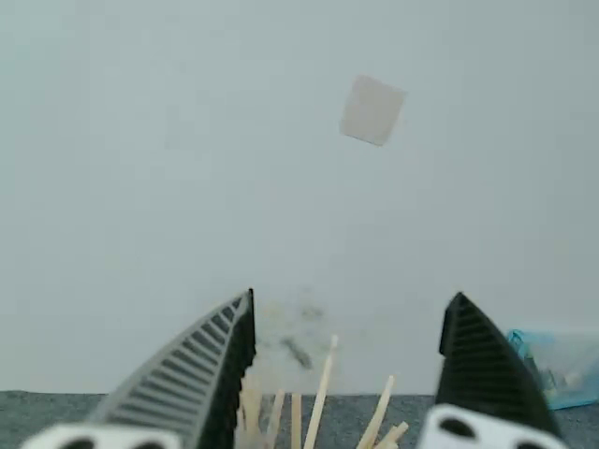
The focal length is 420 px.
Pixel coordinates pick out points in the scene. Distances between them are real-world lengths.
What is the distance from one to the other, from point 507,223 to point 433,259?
79 mm

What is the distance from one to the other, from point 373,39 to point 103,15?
0.186 m

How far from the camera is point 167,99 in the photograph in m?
0.315

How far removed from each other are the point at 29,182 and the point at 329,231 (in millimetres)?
251

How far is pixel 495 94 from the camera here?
1.166 feet

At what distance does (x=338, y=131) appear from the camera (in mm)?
353

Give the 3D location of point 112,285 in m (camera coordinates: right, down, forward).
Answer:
(-0.163, 0.060, 0.391)

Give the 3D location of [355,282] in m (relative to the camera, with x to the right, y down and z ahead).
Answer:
(0.066, 0.063, 0.437)

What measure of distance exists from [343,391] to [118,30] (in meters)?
0.440

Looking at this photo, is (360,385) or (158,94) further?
(360,385)

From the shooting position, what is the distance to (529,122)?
0.370 meters

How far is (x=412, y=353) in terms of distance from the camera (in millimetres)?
506

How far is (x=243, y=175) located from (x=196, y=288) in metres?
0.124

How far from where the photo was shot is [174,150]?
0.339 metres

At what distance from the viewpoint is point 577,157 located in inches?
15.56

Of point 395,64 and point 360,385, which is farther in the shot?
point 360,385

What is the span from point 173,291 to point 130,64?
0.207 metres

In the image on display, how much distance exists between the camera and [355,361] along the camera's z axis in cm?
49.8

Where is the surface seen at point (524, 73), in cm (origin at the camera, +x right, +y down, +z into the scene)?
(19.0, -12.0, 34.8)

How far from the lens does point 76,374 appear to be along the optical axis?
1.397 feet
